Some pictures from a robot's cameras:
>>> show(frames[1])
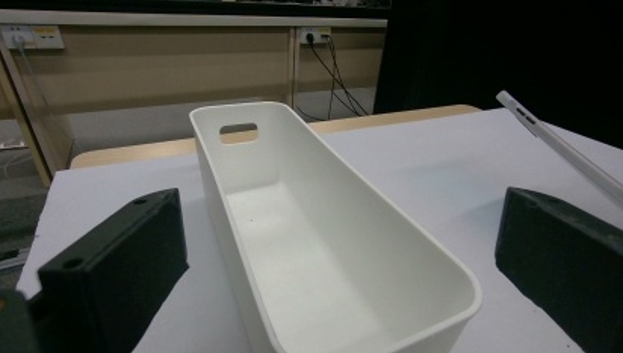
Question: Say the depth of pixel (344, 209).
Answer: 0.251 m

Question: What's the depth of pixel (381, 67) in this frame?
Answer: 1.555 m

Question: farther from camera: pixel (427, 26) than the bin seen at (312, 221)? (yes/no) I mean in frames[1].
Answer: yes

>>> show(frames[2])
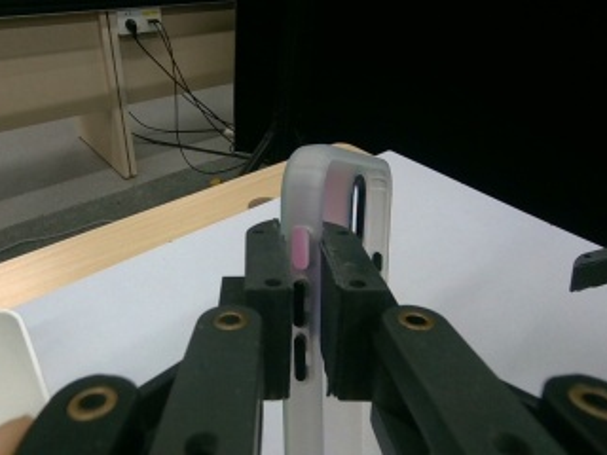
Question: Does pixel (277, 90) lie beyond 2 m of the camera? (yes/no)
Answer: no

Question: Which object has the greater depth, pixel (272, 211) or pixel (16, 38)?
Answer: pixel (16, 38)

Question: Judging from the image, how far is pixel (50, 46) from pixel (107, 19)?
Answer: 0.211 m

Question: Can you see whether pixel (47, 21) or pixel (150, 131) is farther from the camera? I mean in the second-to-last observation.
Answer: pixel (150, 131)

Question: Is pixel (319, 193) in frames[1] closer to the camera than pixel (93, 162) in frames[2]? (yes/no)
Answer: yes

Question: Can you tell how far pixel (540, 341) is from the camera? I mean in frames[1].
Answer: 0.229 m

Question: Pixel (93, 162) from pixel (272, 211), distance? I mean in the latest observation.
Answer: 1.672 m

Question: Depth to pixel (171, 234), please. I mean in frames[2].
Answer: 0.483 m

